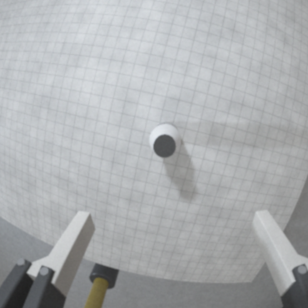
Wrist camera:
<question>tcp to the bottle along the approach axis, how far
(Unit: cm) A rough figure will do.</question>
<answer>Looks like 15 centimeters.</answer>
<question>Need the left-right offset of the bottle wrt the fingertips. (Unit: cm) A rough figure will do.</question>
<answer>Roughly 1 centimeter to the left for the bottle.</answer>
